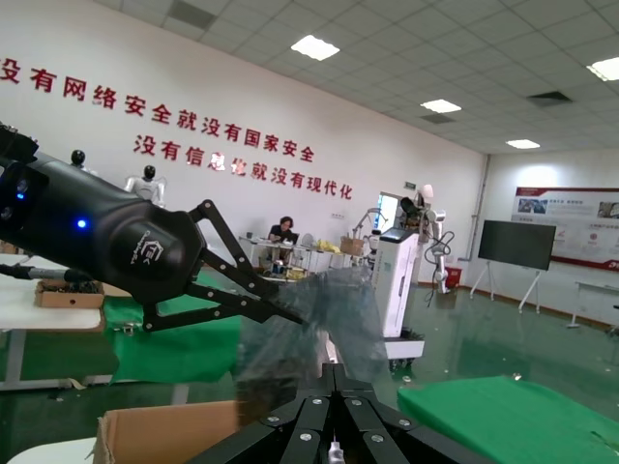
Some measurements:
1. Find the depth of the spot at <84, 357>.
8.2 ft
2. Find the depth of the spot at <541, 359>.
14.2 ft
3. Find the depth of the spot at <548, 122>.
21.0 ft
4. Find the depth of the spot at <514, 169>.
26.4 ft
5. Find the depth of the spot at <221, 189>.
21.3 ft
